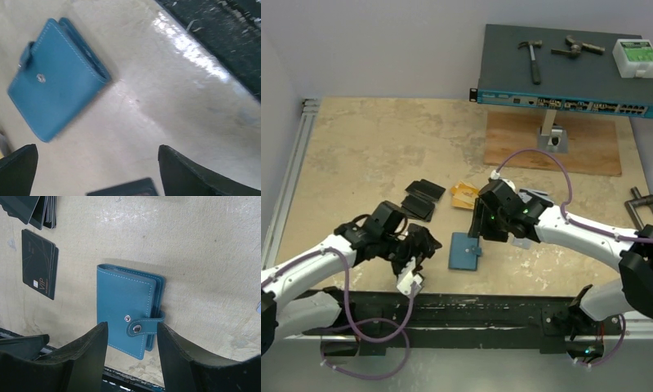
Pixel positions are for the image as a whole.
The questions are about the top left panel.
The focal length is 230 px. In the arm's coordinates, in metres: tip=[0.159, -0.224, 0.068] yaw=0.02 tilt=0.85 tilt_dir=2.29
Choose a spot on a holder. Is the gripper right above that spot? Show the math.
Holder: pixel (58, 78)
Going straight down, the gripper lands at: (141, 130)
Gap right in the picture ≈ -0.073 m
Gap up in the picture ≈ 0.041 m
Picture right, in the arm's axes = (cos(yaw), sin(yaw)) = (cos(0.02), sin(0.02)) = (1.000, 0.020)
Picture up, in the arm's axes = (-sin(yaw), cos(yaw)) = (-0.020, 1.000)
Move = gap right * picture right + gap up * picture up = -0.073 * (1.000, 0.020) + 0.041 * (-0.020, 1.000) = (-0.074, 0.040) m
Target = tip + move = (0.159, -0.224) + (-0.074, 0.040) = (0.085, -0.184) m
Length of the move = sqrt((-0.074)^2 + 0.040^2) = 0.084 m
Lined up (within 0.02 m)? 0.084 >= 0.02, so no
